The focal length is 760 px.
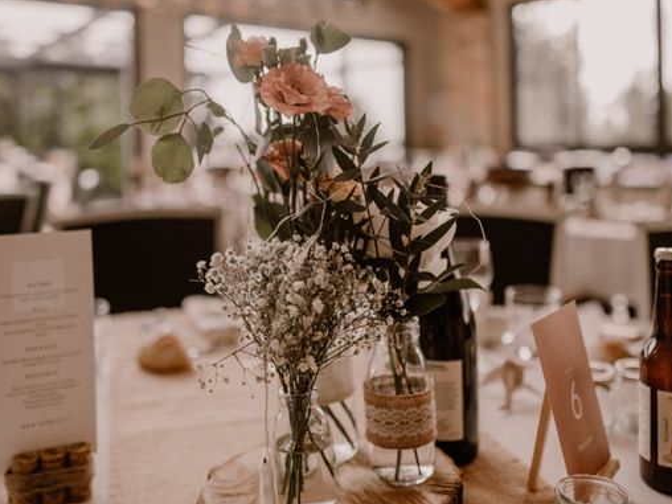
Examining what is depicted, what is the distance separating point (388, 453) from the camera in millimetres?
910

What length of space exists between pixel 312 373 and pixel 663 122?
7.43 m

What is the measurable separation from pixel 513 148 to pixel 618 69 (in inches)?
54.9

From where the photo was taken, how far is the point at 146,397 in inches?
51.4

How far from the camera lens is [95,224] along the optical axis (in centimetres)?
224

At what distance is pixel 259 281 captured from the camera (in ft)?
2.50

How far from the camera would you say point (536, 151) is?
27.6 ft

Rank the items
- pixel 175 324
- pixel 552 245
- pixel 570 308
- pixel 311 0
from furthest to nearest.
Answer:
1. pixel 311 0
2. pixel 552 245
3. pixel 175 324
4. pixel 570 308

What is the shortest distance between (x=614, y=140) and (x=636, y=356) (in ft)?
22.7

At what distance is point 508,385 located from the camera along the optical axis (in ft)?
4.07

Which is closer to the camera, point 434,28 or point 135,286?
point 135,286

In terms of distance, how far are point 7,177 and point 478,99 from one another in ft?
16.6

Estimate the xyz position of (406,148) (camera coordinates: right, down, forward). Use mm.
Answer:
(853, -1246, 9312)

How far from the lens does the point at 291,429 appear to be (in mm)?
818

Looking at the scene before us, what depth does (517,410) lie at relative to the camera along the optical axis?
1225 millimetres

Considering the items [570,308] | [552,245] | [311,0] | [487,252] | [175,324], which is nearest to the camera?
[570,308]

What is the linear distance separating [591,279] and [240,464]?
9.52ft

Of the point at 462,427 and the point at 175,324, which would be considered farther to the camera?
the point at 175,324

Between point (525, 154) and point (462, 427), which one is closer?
point (462, 427)

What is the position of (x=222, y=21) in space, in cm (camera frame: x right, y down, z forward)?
(-116, -235, 785)

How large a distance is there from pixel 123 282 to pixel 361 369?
1.10 metres

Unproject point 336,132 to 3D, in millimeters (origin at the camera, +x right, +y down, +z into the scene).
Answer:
(1, -133, 862)

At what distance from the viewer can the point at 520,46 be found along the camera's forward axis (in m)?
8.54
